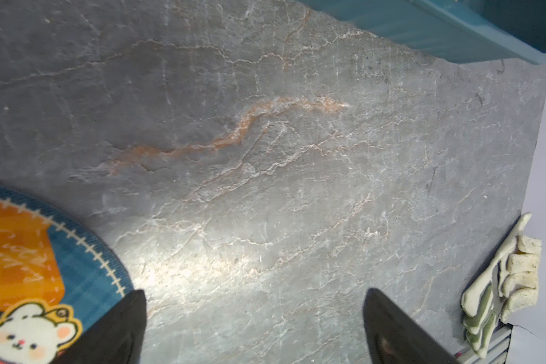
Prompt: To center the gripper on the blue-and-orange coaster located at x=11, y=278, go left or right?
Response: Should be left.

